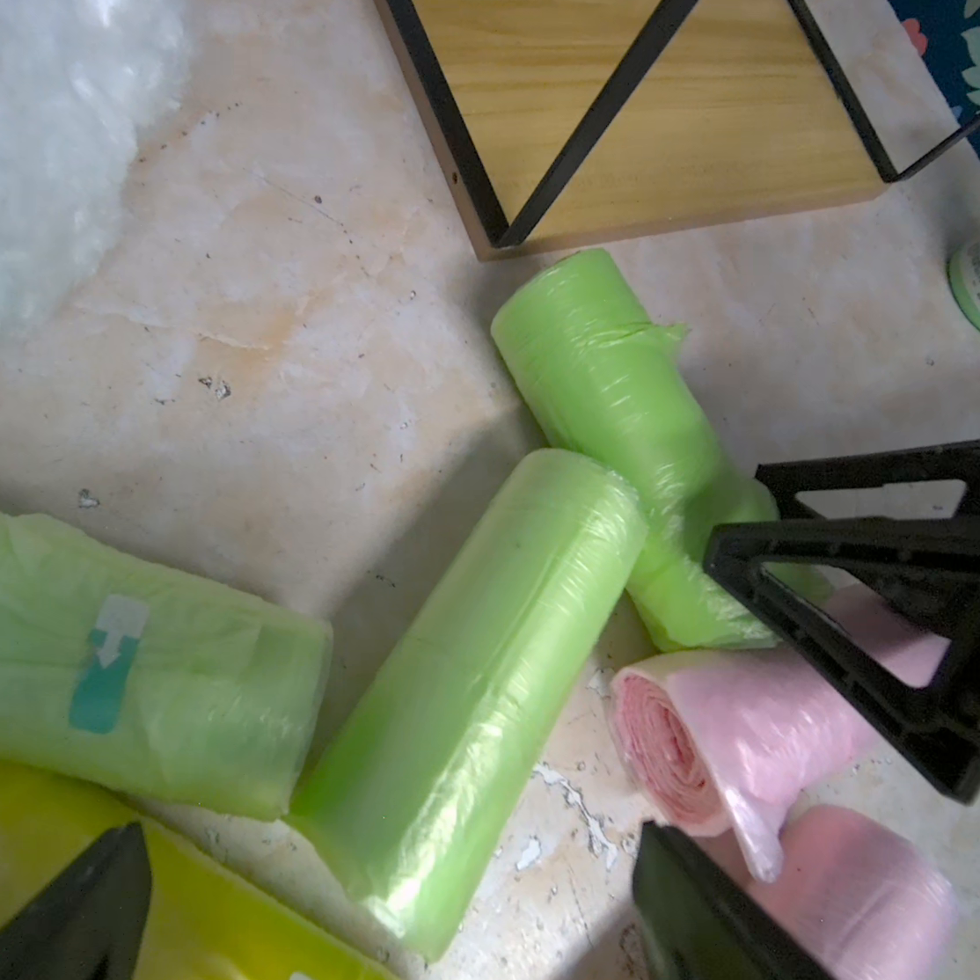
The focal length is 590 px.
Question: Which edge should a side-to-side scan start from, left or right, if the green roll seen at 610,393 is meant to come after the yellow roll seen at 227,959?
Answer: Left

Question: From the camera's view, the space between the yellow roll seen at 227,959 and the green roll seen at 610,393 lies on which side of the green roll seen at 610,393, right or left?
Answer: Left

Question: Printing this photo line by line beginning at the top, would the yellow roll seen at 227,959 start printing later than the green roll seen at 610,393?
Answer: Yes

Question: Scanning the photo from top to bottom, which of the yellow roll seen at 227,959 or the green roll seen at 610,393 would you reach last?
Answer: The yellow roll

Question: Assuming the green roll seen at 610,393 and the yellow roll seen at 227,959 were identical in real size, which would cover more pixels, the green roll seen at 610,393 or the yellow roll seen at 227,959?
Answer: The yellow roll

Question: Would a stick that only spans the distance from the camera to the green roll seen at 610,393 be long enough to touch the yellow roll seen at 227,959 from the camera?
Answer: Yes

